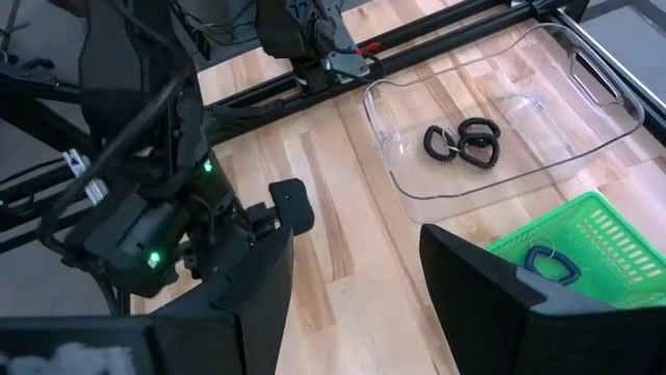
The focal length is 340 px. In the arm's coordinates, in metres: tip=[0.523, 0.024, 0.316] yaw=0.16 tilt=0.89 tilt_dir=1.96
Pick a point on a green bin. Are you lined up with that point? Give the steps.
Green bin: pixel (597, 245)
Where the gripper would land if lowered vertically: (418, 335)
Offset right in the image: about 0.206 m
Offset up in the image: about 0.087 m
Image right, in the arm's axes = (cos(yaw), sin(yaw)) = (cos(0.16), sin(0.16)) = (0.987, 0.159)
Image up, in the arm's axes = (-sin(yaw), cos(yaw)) = (-0.159, 0.987)
Move = offset right * image right + offset up * image up = 0.206 * (0.987, 0.159) + 0.087 * (-0.159, 0.987) = (0.189, 0.119) m
Goal = tip + move = (0.523, 0.024) + (0.189, 0.119) = (0.712, 0.143) m
Distance to move = sqrt(0.189^2 + 0.119^2) = 0.223 m
Lined up (within 0.02 m)? 0.223 >= 0.02, so no
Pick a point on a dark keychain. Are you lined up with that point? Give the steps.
Dark keychain: pixel (549, 259)
Where the gripper would land if lowered vertically: (418, 335)
Offset right in the image: about 0.156 m
Offset up in the image: about 0.076 m
Image right, in the arm's axes = (cos(yaw), sin(yaw)) = (cos(0.16), sin(0.16)) = (0.987, 0.159)
Image up, in the arm's axes = (-sin(yaw), cos(yaw)) = (-0.159, 0.987)
Move = offset right * image right + offset up * image up = 0.156 * (0.987, 0.159) + 0.076 * (-0.159, 0.987) = (0.142, 0.100) m
Goal = tip + move = (0.523, 0.024) + (0.142, 0.100) = (0.665, 0.124) m
Distance to move = sqrt(0.142^2 + 0.100^2) = 0.174 m
Lined up (within 0.02 m)? 0.174 >= 0.02, so no
